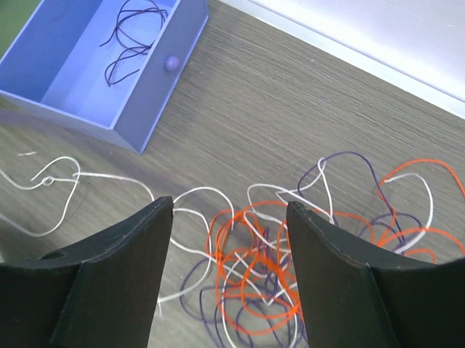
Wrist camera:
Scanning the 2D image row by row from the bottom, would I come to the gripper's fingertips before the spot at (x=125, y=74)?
yes
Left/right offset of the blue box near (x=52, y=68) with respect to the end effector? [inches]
left: 9.4 in
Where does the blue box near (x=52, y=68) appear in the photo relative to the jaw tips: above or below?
above
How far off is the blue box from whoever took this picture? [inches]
14.8 in
